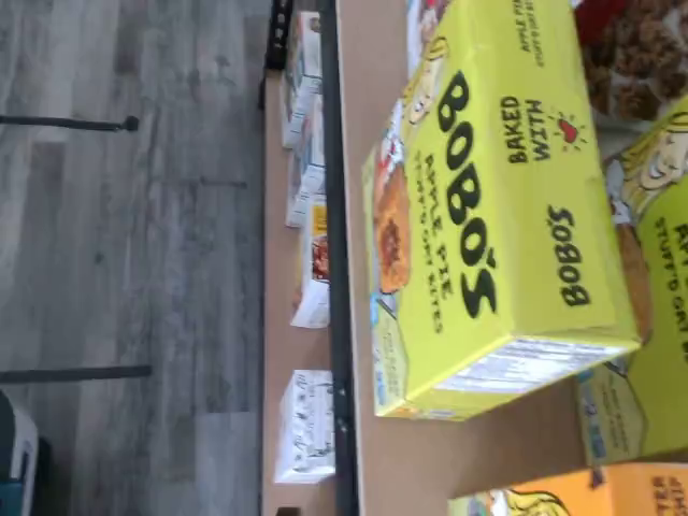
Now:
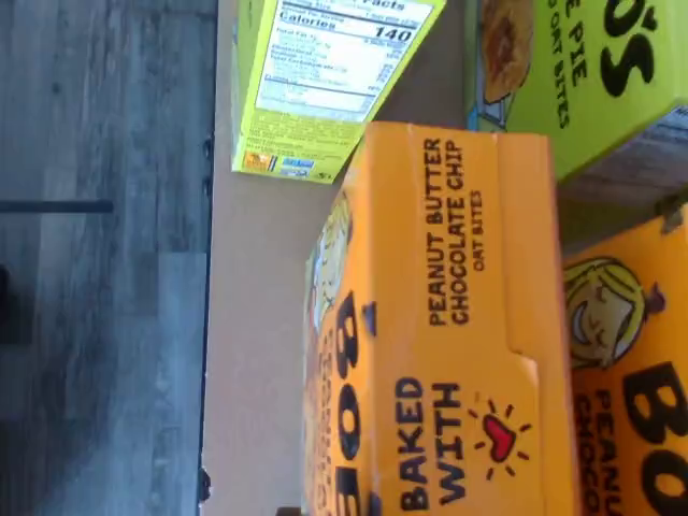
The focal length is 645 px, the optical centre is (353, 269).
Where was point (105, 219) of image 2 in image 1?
[144, 383]
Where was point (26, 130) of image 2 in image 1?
[69, 298]
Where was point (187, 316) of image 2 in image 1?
[224, 481]
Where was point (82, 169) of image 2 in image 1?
[122, 334]
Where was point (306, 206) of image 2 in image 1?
[440, 446]
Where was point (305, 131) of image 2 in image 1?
[461, 399]
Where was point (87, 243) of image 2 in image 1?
[126, 408]
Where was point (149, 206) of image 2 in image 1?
[187, 368]
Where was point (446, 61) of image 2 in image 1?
hidden
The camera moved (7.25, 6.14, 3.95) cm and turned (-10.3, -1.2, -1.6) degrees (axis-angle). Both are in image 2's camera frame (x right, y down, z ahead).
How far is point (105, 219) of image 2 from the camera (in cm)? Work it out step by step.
Match in image 1: (144, 383)
Lens distortion: small
Without the rotation = (144, 383) rotated by (10.3, 1.2, 1.6) degrees = (160, 260)
Parallax in x = 160 - 105 = 55 px
Pixels from centre = 160 - 353 = -193 px
Depth = (focal length * move right - pixels from centre * move ahead) / parallax = (645 * 7.25 - (-193) * 3.95) / 55 = (4676.25 - (-762.35)) / 55 = 5438.6 / 55 = 98.9 cm
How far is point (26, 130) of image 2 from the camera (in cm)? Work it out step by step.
Match in image 1: (69, 298)
Lens distortion: small
Without the rotation = (69, 298) rotated by (10.3, 1.2, 1.6) degrees = (83, 174)
Parallax in x = 83 - 26 = 57 px
Pixels from centre = 83 - 353 = -270 px
Depth = (focal length * move right - pixels from centre * move ahead) / parallax = (645 * 7.25 - (-270) * 3.95) / 57 = (4676.25 - (-1066.5)) / 57 = 5742.75 / 57 = 100.8 cm
